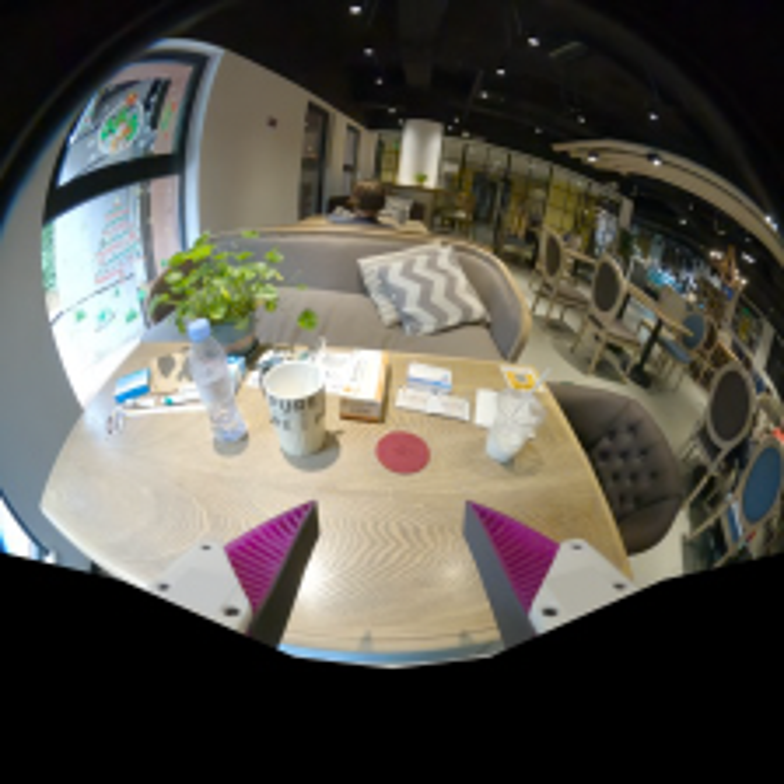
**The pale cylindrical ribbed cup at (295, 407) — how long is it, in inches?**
I'd put the pale cylindrical ribbed cup at (295, 407) at 5.9 inches.

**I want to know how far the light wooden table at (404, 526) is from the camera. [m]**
0.400 metres from the camera.

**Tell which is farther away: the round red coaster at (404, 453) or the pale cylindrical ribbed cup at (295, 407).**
The round red coaster lies farther out.

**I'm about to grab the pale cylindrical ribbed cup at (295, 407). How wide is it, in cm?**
Close to 7.6 centimetres.

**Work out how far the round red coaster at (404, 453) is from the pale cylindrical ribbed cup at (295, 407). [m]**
Somewhere around 0.203 metres.

